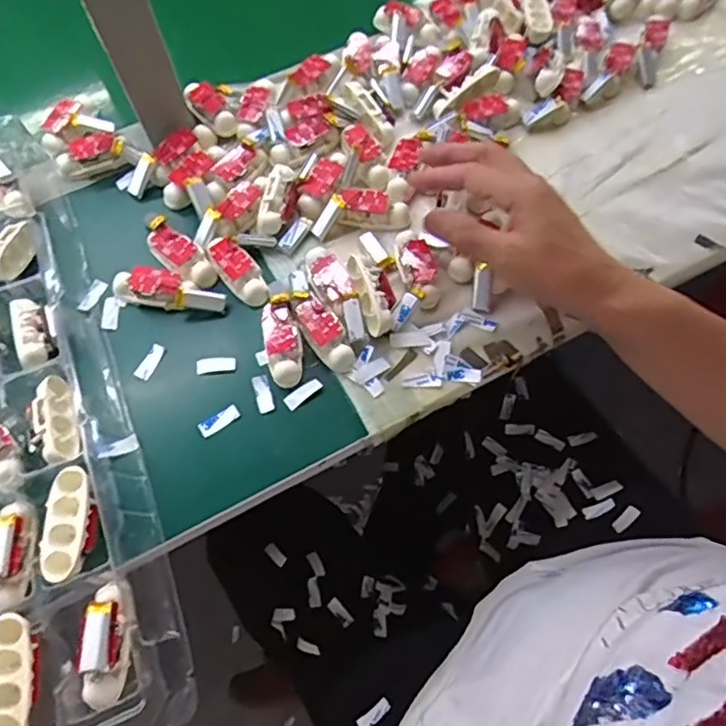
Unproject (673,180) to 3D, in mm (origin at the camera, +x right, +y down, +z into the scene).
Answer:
(255, -150, 490)

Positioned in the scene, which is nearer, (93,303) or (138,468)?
(138,468)

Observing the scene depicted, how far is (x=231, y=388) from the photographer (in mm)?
417

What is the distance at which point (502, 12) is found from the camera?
0.536 metres

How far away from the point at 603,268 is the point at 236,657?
0.887 meters

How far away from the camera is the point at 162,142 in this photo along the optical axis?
48.8cm

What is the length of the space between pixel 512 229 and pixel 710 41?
0.353m

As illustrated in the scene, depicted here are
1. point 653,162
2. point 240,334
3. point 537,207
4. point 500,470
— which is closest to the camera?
point 537,207

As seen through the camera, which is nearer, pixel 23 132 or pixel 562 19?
pixel 23 132

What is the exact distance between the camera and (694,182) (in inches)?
19.19

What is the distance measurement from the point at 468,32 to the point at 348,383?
1.147ft

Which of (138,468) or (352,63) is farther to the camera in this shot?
(352,63)

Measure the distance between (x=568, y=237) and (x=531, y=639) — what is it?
267mm

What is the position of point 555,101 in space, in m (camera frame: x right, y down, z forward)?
(0.163, -0.222, 0.507)

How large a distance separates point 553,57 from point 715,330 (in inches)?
11.41

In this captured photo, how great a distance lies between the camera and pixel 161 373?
0.424 meters

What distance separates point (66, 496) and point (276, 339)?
162 millimetres

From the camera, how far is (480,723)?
0.378m

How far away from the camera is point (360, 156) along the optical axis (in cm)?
47.9

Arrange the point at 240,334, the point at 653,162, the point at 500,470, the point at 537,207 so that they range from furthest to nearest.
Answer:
the point at 500,470
the point at 653,162
the point at 240,334
the point at 537,207

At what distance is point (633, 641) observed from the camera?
0.313 m

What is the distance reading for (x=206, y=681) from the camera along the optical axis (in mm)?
975

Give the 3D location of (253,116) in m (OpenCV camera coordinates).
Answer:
(-0.091, -0.205, 0.498)
